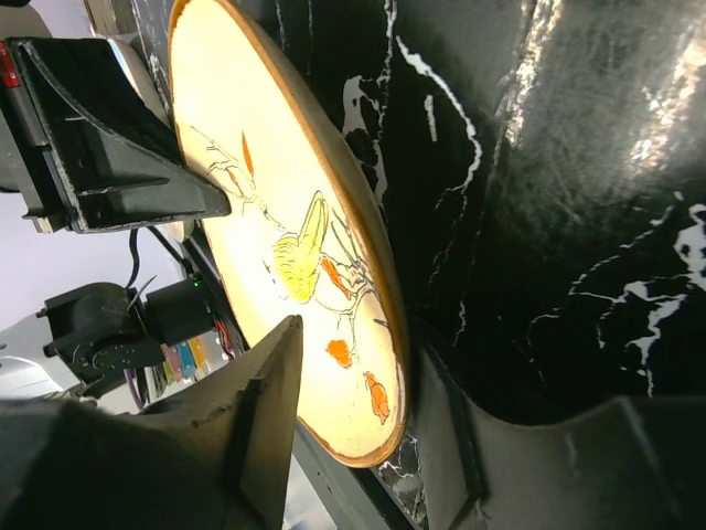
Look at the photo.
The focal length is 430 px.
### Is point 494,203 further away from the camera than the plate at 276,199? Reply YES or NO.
NO

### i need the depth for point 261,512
approximately 0.088 metres

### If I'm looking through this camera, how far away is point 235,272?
approximately 0.281 metres

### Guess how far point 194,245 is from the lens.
approximately 0.495 metres

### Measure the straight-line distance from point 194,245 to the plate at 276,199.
approximately 0.337 metres

